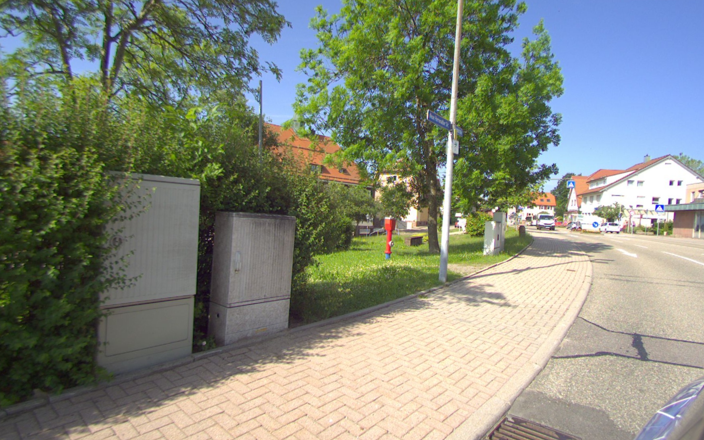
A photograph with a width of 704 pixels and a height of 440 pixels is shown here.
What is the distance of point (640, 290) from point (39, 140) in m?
9.90

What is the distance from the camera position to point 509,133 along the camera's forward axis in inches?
492

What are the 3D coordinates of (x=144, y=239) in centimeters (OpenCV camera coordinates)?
(-163, 15, 314)

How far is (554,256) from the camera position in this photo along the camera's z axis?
13.5 meters

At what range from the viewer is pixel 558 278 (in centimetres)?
904

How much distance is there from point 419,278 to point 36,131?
21.3 feet

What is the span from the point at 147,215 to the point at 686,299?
347 inches

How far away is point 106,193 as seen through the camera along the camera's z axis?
2630 millimetres

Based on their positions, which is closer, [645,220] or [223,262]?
[223,262]

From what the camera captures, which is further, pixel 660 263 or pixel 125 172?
pixel 660 263

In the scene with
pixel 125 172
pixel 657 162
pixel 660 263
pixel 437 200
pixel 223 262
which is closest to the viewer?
pixel 125 172

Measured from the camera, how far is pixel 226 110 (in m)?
4.57

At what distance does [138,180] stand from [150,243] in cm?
49

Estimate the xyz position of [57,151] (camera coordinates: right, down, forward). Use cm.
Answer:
(-204, -46, 275)

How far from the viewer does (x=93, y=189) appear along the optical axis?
2784 mm

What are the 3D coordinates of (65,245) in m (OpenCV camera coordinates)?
(-1.94, 0.17, 2.70)

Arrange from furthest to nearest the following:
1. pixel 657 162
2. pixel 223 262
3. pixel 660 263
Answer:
pixel 657 162 > pixel 660 263 > pixel 223 262

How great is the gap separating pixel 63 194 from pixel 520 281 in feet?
26.2

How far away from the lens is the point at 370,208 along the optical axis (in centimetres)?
5907

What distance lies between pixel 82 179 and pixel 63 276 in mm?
645

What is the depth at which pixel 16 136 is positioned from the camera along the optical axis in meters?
2.57

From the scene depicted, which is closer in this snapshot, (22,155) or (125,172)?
(22,155)

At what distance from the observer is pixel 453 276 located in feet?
26.7
